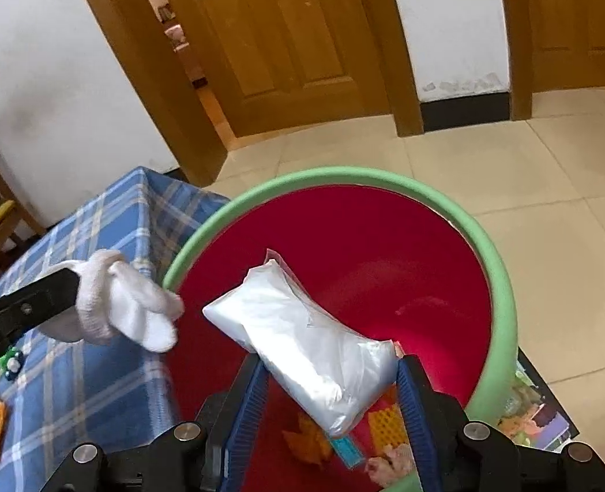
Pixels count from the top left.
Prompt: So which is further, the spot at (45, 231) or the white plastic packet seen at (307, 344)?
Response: the spot at (45, 231)

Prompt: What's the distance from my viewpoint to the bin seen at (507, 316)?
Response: around 13.8 centimeters

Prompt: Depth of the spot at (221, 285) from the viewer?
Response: around 29.5 centimeters

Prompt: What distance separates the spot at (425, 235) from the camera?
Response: around 24.2 centimeters

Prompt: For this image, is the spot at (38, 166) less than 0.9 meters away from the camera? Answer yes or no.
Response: no

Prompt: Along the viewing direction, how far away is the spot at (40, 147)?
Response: around 136.1 centimeters

